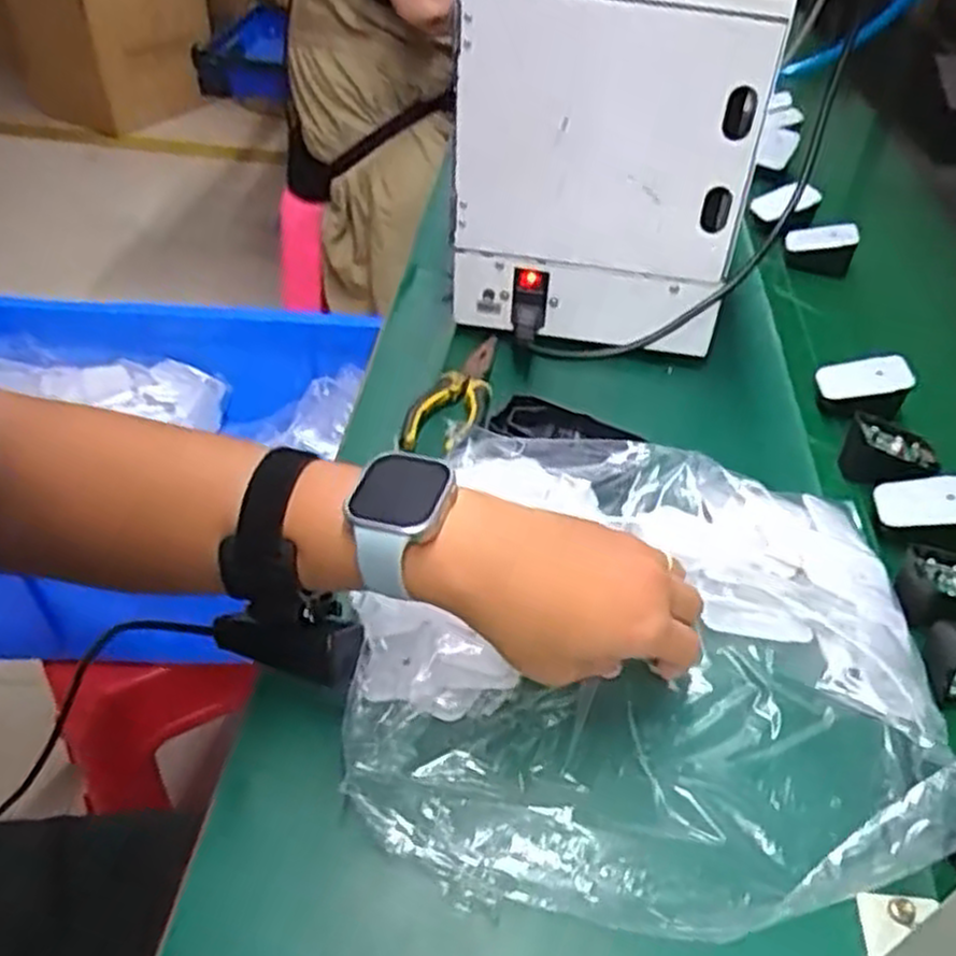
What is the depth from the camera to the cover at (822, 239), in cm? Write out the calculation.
Opposite edges: (784, 241), (859, 234)
Real size parallel to the image plane ≈ 7.7 cm
Size in pixels = √((859 - 784)² + (241 - 234)²) = 75 px
Focal length ≈ 830 px
Distance = focal length · real size / size in pixels = 830 · 7.7 / 75 = 85.2 cm
